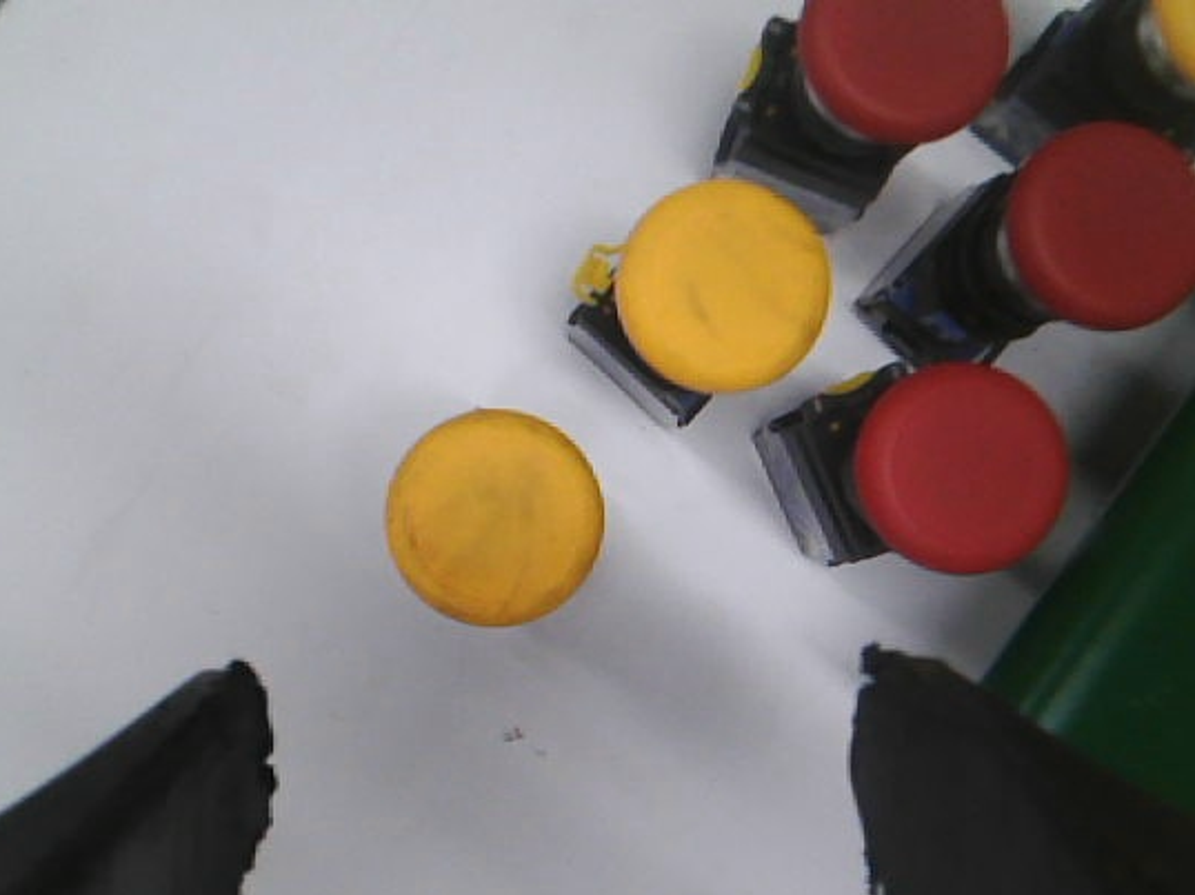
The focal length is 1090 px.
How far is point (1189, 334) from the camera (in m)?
0.279
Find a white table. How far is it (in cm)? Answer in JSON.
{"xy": [138, 334], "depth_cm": 25.7}
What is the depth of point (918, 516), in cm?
19.6
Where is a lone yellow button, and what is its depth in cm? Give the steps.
Pixel: (494, 518)
Edges: (387, 517), (605, 517)
Size in pixels = 605 - 387 = 218 px
Actual size ≈ 3.9 cm
Distance from the camera = focal length · actual size / size in pixels = 1090 · 3.9 / 218 = 19.5 cm
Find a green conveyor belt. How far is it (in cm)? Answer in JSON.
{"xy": [1158, 645], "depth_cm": 20.8}
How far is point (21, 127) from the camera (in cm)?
25.5
